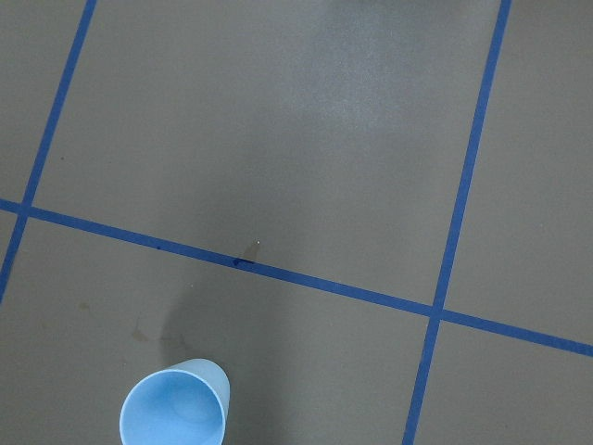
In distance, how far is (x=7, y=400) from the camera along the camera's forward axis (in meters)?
0.392

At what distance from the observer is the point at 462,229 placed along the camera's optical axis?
0.398 meters

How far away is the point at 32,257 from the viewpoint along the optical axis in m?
0.403

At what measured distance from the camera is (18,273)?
40.2 cm

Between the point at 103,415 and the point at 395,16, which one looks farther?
the point at 395,16

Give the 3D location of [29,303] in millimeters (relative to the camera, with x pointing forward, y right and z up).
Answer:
(399, -250, -77)

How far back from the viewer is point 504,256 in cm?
39.5

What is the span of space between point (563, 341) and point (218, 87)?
40.0 cm

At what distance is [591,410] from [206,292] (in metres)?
0.366

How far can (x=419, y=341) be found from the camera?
390mm

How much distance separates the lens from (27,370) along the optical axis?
394 mm

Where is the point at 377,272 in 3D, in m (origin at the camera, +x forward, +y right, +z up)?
(0.396, 0.075, -0.047)

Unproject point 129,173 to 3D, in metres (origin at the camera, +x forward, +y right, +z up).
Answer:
(0.408, -0.160, 0.045)

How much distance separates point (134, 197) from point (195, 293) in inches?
4.27

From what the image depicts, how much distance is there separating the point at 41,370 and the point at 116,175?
0.633 feet

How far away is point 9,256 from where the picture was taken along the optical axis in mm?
403

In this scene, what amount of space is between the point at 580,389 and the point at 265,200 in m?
0.334

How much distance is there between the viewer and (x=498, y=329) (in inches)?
15.36

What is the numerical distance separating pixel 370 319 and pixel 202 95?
265 mm
